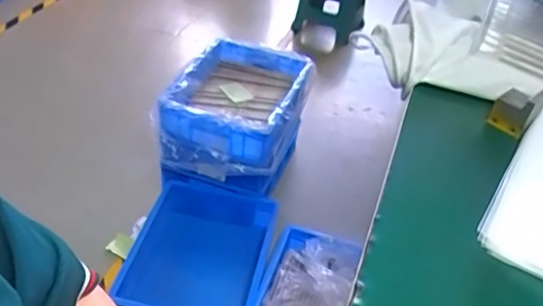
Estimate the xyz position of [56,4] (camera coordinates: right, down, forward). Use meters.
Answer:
(-0.805, -0.554, 2.060)

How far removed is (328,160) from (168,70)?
772mm

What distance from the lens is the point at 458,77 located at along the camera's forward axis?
692mm

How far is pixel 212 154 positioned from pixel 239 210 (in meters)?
0.19

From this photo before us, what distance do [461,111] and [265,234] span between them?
81.2 cm

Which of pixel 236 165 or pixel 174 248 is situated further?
pixel 174 248

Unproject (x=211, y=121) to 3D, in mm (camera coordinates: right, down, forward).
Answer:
(-141, -74, 1295)

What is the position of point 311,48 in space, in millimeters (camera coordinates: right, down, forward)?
(150, -394, 2077)

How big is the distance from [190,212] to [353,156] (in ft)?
1.73

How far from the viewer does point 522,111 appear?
0.62 meters

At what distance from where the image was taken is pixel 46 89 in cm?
206.8

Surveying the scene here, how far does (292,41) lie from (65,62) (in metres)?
0.85

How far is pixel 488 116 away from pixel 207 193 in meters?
0.88

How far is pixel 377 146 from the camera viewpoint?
64.27 inches

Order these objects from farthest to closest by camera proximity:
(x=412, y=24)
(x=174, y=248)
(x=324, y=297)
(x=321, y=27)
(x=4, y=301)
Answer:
(x=321, y=27), (x=174, y=248), (x=324, y=297), (x=412, y=24), (x=4, y=301)

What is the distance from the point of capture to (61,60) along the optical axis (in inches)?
81.63

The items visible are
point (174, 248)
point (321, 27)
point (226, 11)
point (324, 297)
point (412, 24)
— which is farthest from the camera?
point (226, 11)

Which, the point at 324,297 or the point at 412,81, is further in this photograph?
the point at 324,297

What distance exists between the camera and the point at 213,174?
1.37 metres

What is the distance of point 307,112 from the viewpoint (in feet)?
6.08

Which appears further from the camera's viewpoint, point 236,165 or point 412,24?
point 236,165

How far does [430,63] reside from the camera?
2.228ft

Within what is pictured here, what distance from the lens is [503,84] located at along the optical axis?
2.222ft
